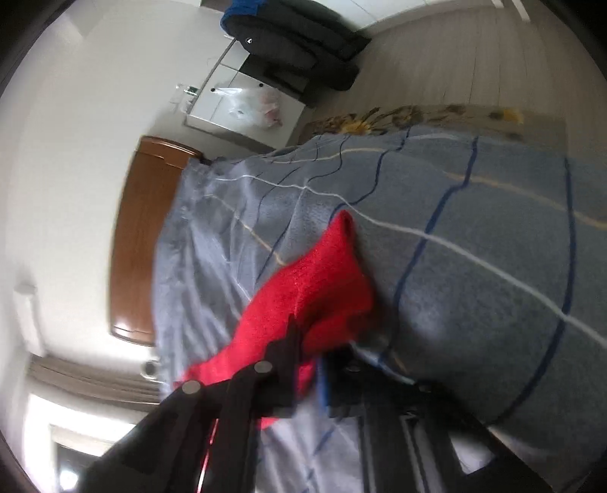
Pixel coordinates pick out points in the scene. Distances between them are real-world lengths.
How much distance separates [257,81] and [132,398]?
3.08 m

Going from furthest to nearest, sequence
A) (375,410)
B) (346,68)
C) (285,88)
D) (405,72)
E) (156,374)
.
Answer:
(156,374), (285,88), (346,68), (405,72), (375,410)

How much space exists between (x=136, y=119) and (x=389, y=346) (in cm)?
203.7

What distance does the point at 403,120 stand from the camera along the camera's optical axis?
760mm

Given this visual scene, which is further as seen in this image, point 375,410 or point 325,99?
point 325,99

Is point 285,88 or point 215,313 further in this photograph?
point 285,88

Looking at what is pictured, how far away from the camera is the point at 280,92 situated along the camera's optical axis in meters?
1.17

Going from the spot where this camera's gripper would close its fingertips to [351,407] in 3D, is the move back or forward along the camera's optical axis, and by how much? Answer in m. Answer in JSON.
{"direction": "back", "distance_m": 0.066}

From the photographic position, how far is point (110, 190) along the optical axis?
4.189 ft

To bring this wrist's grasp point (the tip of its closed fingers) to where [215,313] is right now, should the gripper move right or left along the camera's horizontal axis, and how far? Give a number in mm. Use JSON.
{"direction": "left", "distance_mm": 117}

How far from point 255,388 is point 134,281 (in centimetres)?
198.2

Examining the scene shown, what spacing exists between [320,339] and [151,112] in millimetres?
1983

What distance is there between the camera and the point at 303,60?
0.99 m

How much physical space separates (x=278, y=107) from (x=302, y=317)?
4.849ft

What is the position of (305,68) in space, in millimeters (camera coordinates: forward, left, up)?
(1032, 6, 1128)

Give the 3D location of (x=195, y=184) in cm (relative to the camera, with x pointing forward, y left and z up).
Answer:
(111.2, 59.2, 40.5)

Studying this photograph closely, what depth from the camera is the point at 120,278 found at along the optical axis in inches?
56.88

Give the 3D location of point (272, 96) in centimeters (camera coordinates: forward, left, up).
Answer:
(114.5, 20.2, 98.4)

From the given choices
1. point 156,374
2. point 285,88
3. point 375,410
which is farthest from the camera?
point 156,374

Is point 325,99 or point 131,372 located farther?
point 131,372

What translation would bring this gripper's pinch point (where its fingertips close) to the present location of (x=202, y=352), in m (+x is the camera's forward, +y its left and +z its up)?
(0.200, 0.167, -0.112)

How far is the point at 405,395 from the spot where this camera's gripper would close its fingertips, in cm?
7.5

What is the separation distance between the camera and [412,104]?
73.1 cm

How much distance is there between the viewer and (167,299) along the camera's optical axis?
1.20 metres

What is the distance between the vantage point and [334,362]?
0.282 feet

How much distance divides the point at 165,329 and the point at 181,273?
0.57 meters

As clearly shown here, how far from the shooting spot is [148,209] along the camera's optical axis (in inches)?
54.51
